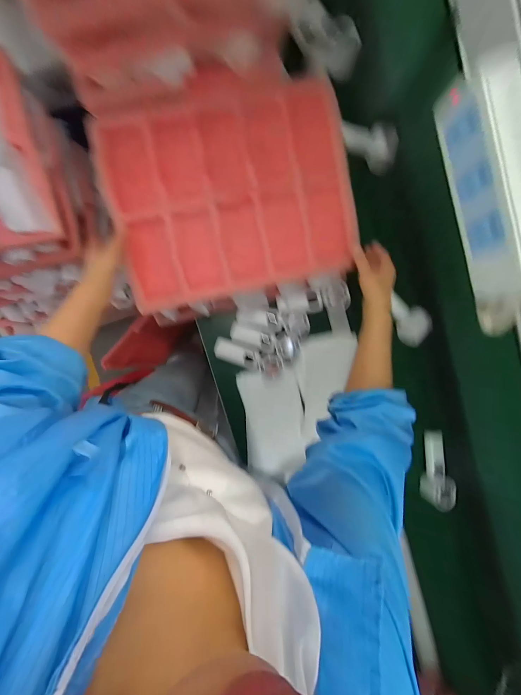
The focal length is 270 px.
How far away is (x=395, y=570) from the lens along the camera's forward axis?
0.849 ft

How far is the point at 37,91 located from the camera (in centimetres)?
57.6

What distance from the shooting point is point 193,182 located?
19.29 inches

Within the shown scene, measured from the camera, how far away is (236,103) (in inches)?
18.44

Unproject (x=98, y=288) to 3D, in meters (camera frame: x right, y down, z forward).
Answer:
(-0.258, -0.094, 0.437)

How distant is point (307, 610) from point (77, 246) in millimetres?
688

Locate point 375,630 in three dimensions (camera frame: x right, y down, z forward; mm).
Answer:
(86, 212, 206)

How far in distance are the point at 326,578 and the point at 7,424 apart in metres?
0.275

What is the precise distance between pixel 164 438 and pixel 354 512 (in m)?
0.217

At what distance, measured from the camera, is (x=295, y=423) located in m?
0.661

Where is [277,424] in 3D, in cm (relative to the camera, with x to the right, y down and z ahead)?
(4.3, 19.4, 69.4)

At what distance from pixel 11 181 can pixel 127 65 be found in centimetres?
27.5

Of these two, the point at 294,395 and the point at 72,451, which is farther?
the point at 294,395

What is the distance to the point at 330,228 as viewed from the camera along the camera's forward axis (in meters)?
0.518

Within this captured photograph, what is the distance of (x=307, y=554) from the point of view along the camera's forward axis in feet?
0.789

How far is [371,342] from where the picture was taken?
0.452m

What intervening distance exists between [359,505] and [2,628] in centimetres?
29.2

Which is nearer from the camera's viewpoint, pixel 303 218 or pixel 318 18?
pixel 303 218

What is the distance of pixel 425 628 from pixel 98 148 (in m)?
1.324

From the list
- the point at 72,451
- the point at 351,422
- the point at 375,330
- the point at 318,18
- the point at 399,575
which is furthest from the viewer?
the point at 318,18

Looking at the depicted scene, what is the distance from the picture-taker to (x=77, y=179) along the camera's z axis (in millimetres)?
631

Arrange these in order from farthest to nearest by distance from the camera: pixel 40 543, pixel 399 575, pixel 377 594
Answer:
pixel 399 575 → pixel 377 594 → pixel 40 543

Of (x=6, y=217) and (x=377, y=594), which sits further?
(x=6, y=217)
